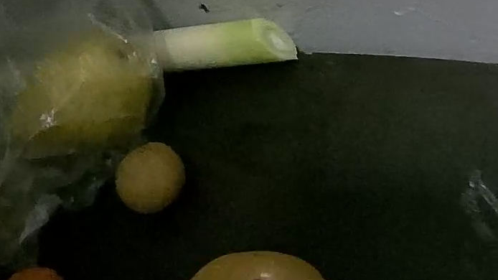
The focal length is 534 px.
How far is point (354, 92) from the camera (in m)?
0.217
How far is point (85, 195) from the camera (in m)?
0.228
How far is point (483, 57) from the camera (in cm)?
21.1
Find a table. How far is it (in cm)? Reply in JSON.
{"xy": [467, 141], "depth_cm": 19.0}
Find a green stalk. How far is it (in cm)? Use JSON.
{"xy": [230, 42], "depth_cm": 23.5}
